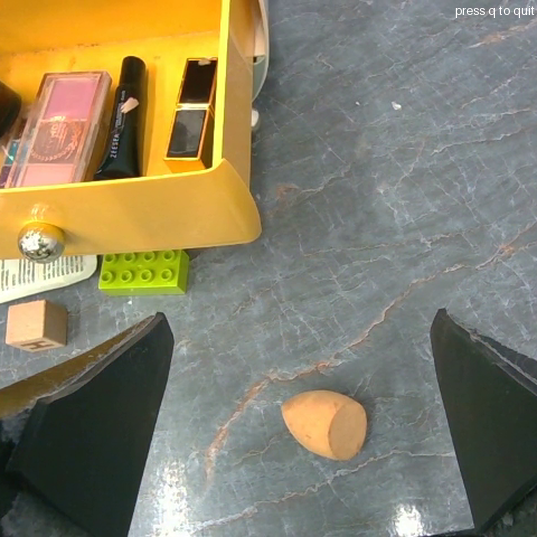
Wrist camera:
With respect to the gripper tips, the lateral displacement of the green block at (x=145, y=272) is 11.9 cm left.
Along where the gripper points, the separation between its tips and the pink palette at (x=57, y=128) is 17.6 cm.
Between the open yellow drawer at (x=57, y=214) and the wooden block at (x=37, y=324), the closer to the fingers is the open yellow drawer.
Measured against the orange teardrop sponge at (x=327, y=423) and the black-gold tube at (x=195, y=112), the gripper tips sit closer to the orange teardrop sponge.
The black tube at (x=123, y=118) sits 22.0 cm from the gripper's fingertips.
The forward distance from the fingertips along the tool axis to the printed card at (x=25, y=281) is 16.1 cm.
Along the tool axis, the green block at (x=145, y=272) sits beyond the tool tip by 14.8 cm.
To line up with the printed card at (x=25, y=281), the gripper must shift left.
